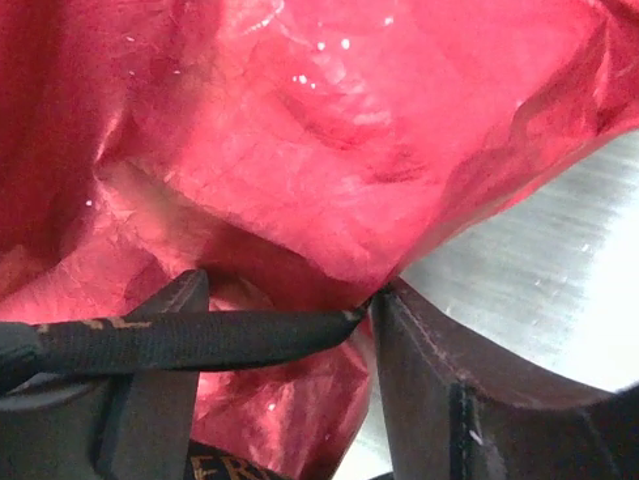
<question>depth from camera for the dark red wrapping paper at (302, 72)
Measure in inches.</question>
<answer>4.3</answer>
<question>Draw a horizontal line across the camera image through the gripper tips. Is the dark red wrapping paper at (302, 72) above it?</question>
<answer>yes</answer>
